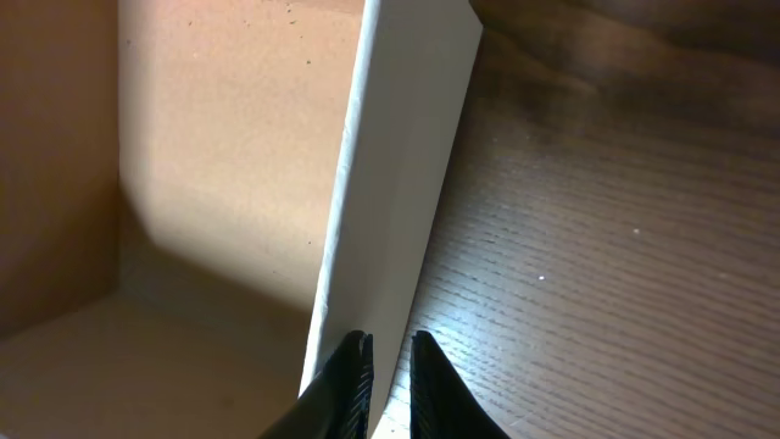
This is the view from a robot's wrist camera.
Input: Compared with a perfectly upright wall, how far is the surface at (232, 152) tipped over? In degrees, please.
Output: 89
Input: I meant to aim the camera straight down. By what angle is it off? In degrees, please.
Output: 24
